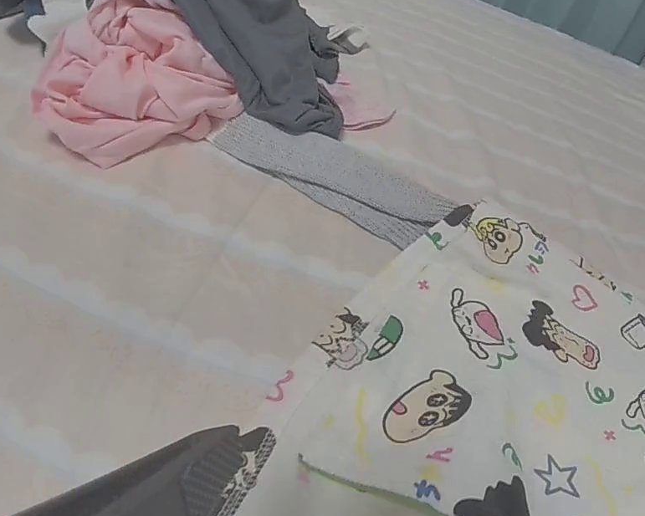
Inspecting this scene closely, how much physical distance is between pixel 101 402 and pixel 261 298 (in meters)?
0.103

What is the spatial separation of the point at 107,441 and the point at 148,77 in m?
0.242

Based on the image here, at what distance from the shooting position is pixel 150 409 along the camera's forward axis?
21.0cm

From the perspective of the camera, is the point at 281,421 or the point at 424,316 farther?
the point at 424,316

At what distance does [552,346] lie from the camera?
0.255 m

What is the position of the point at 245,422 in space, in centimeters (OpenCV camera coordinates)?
(-4.0, 8.0, 21.3)

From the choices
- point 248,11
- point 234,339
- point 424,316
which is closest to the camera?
point 234,339

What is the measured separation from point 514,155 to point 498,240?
0.559 feet

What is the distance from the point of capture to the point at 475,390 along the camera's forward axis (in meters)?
0.227

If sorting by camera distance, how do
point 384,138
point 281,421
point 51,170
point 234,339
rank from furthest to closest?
point 384,138 → point 51,170 → point 234,339 → point 281,421

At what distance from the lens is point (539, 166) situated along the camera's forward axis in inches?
16.43

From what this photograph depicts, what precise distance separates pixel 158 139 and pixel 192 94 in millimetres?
43

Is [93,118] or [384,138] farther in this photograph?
[384,138]

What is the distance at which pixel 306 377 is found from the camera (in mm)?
230

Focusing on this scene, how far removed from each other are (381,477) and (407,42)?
57.9 cm

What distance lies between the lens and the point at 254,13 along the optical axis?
349mm

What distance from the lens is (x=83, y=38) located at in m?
0.299

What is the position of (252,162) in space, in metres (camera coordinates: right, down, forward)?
(-0.056, -0.072, 0.336)

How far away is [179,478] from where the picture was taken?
81 millimetres

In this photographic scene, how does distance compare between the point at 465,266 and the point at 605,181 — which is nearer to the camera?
the point at 465,266

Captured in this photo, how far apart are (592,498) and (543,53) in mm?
809

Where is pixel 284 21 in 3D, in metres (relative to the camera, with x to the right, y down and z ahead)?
(-0.043, -0.215, 0.373)

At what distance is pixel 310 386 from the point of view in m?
0.227
